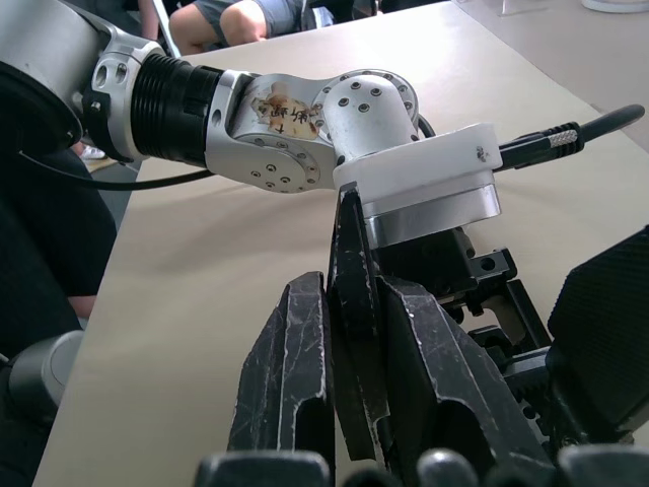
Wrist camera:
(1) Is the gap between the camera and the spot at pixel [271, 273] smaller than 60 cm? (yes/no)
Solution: Yes
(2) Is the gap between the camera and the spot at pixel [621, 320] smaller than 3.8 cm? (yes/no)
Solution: No
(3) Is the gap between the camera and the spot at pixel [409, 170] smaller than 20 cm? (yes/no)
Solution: Yes
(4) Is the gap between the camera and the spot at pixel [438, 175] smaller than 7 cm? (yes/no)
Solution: No
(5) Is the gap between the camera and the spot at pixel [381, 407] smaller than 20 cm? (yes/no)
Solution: Yes
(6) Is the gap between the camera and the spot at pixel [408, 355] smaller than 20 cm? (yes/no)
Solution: Yes
